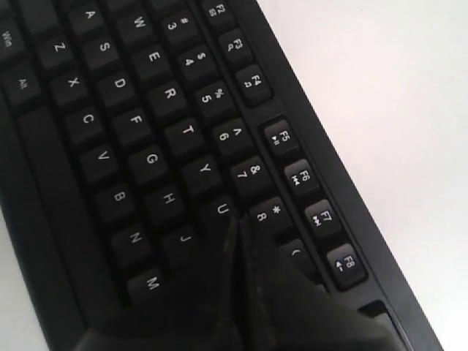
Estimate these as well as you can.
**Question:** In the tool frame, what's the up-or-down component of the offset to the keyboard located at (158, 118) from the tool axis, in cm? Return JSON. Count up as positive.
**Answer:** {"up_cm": 3.5}

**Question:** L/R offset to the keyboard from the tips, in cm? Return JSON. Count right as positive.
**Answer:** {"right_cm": -3.4}

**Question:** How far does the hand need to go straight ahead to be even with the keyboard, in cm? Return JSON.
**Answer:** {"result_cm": 5.6}

